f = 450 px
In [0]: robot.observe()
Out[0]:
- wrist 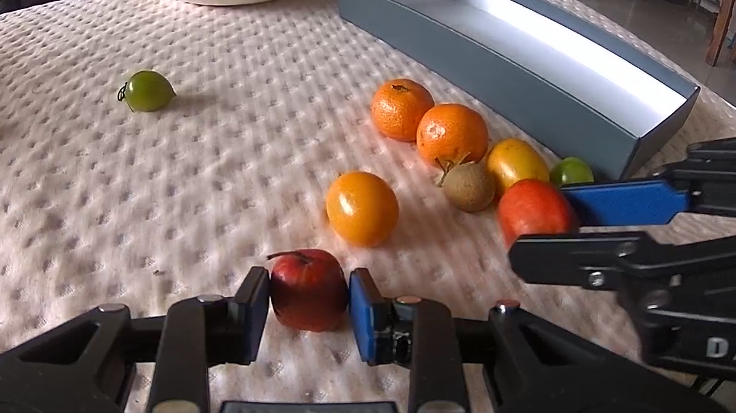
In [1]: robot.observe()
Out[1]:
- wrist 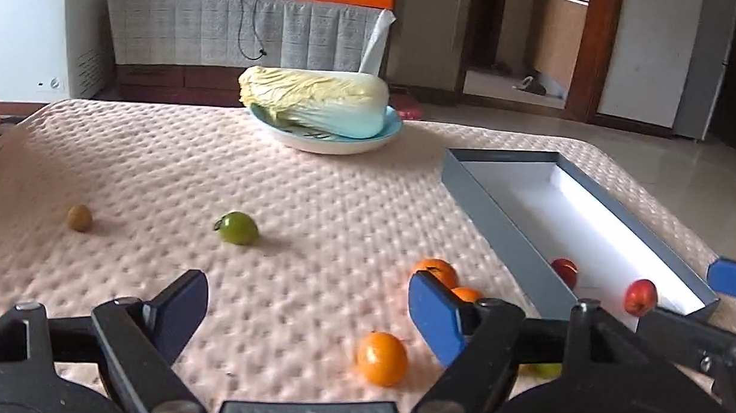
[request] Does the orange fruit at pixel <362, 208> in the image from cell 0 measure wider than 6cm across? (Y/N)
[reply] N
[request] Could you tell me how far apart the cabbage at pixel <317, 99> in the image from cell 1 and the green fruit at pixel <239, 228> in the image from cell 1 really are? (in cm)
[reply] 24.2
